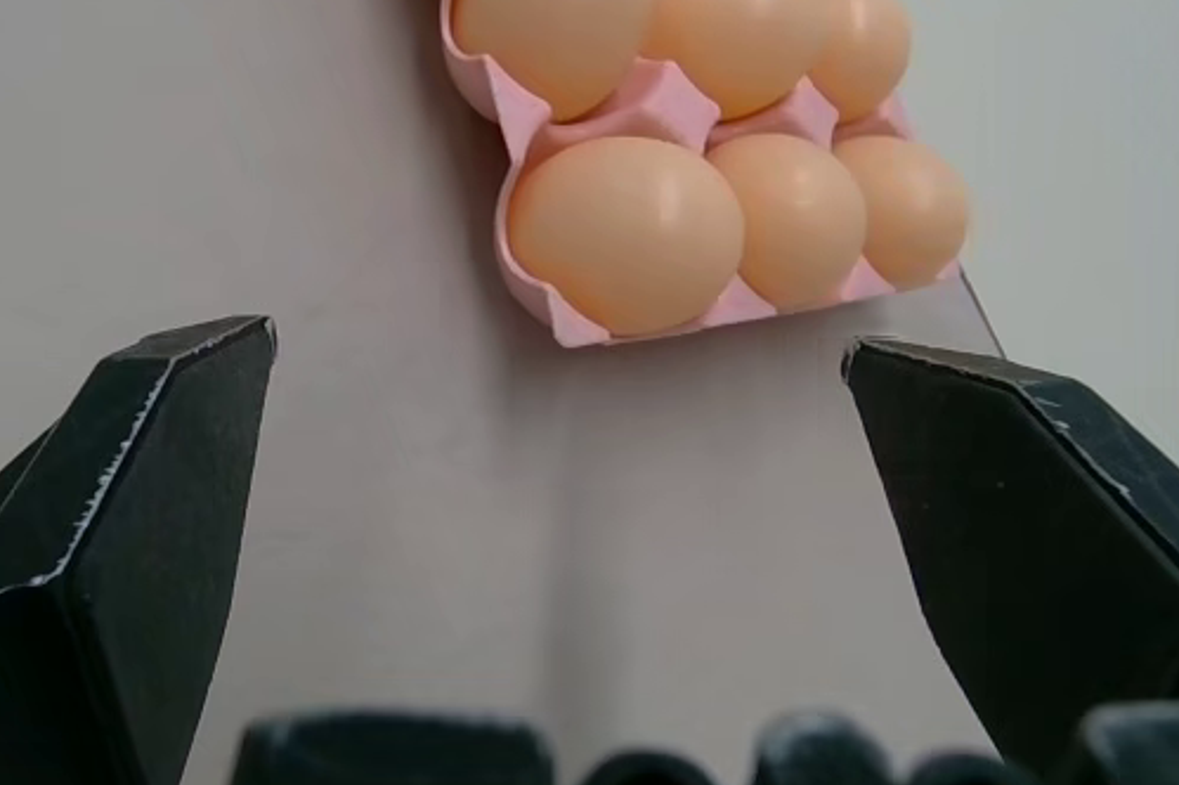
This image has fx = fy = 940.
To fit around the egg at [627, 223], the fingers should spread 4.2 centimeters.
